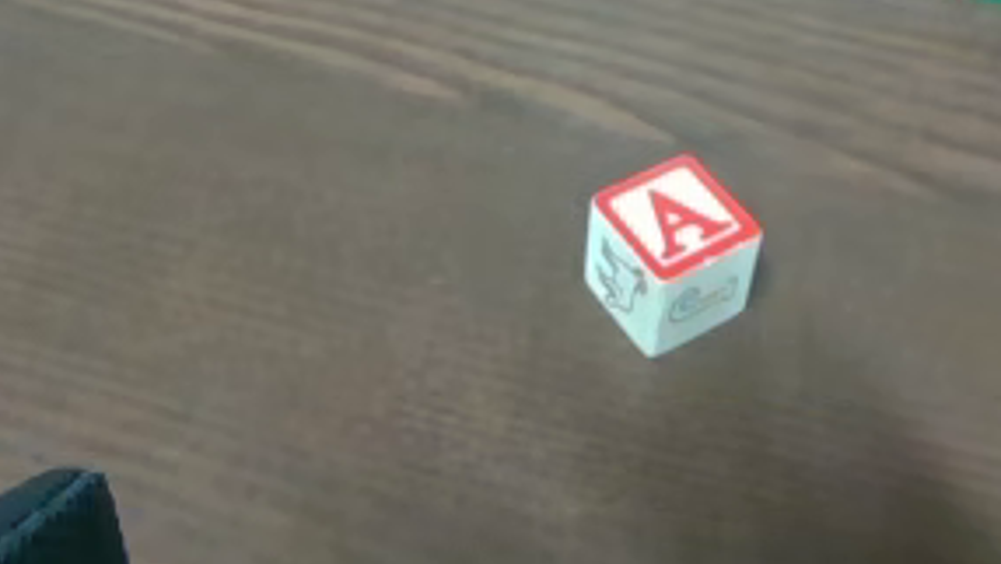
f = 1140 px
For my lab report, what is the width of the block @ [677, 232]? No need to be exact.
Best guess: 4 cm.
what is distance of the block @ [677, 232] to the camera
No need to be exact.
Estimated at 26 cm.
